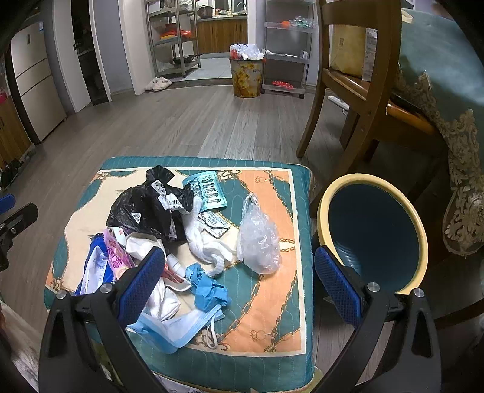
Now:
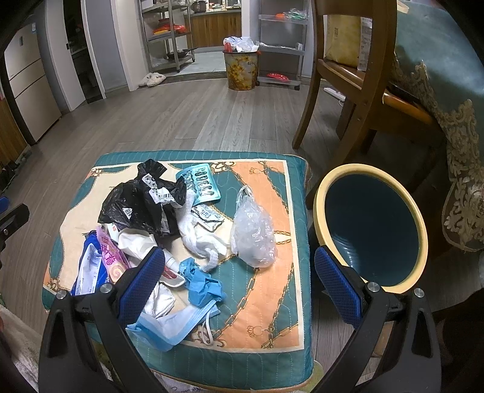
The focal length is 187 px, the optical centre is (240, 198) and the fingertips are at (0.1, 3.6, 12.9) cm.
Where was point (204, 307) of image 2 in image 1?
[209, 311]
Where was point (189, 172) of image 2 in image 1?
[196, 179]
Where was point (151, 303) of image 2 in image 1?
[157, 306]
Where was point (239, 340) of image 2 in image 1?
[242, 344]
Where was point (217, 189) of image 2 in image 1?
[223, 196]
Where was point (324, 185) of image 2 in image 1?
[327, 194]
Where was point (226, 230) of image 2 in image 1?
[232, 237]
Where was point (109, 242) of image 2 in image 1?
[116, 246]
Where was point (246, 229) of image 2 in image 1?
[252, 237]
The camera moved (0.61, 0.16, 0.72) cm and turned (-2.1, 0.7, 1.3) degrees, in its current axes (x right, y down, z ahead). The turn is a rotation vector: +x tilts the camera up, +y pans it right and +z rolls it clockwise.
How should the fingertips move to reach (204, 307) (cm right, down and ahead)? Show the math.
Same point in image 1: (209, 311)
Lens distortion: too large to triangulate
Depth ≈ 19.1 cm
Right of the camera ≈ -4.3 cm
Down from the camera ≈ 13.0 cm
From the fingertips = (right, down, depth) − fingertips = (-4.3, 13.0, 19.1) − (0.1, 3.6, 12.9) = (-4.4, 9.4, 6.2) cm
Between the fingers? no
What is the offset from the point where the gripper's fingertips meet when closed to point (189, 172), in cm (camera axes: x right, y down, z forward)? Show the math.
Same point in image 1: (196, 179)
Lens distortion: small
With the camera's turn undone = (196, 179) rotated by (2.1, -0.7, -1.3) degrees = (193, 173)
Disparity in x = 193 − 189 = 4 px, too small to triangulate
Depth ≈ 34.3 cm
Right of the camera ≈ -9.7 cm
Down from the camera ≈ -4.9 cm
From the fingertips = (right, down, depth) − fingertips = (-9.7, -4.9, 34.3) − (0.1, 3.6, 12.9) = (-9.8, -8.5, 21.4) cm
Between the fingers? no
